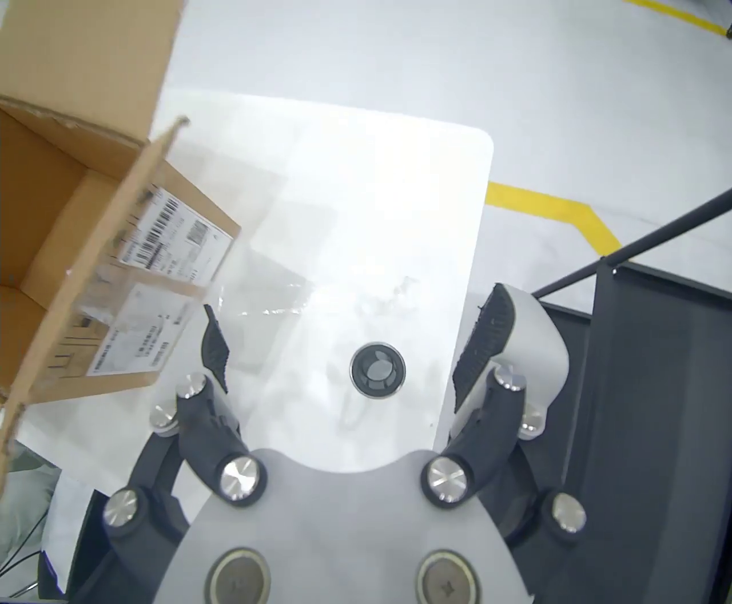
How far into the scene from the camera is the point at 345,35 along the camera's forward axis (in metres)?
1.216

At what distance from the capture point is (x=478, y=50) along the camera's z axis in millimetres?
1142

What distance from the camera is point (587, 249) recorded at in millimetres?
928

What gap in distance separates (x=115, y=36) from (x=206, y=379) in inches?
11.67

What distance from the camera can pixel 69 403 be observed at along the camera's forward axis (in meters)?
0.346

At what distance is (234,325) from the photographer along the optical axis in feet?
1.120

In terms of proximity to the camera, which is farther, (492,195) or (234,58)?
(234,58)

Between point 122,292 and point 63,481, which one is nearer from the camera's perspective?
point 122,292

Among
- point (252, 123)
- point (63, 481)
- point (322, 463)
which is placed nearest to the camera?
point (322, 463)

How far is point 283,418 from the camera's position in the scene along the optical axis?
313 millimetres

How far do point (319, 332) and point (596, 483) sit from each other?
0.556 meters

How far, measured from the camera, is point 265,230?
0.363 m

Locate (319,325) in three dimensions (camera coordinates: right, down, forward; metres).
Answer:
(-0.040, 0.035, 0.329)

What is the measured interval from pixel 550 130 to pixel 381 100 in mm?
701

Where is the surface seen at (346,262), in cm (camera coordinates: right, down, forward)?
(-0.9, -4.1, 34.0)

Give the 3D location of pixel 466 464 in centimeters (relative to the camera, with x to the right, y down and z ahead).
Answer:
(2.6, 3.9, 6.2)

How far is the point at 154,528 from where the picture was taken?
6.0 cm

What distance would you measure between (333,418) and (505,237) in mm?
940

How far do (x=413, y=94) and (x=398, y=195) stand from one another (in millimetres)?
1068

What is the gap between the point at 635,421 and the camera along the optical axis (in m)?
0.451

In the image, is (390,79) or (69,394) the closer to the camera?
(69,394)

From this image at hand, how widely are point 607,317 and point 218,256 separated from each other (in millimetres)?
685

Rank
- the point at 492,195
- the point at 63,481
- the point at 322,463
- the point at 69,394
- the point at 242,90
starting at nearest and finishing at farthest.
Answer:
1. the point at 69,394
2. the point at 322,463
3. the point at 63,481
4. the point at 492,195
5. the point at 242,90
